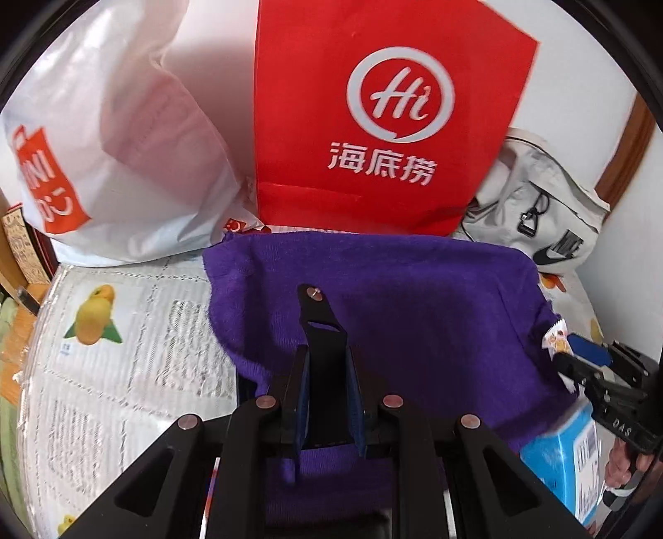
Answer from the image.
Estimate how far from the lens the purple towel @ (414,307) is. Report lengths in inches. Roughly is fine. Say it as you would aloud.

Nine inches.

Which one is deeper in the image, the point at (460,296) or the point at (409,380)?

The point at (460,296).

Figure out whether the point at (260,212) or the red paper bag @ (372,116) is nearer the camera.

The red paper bag @ (372,116).

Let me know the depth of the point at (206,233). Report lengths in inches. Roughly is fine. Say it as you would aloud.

Eight inches.

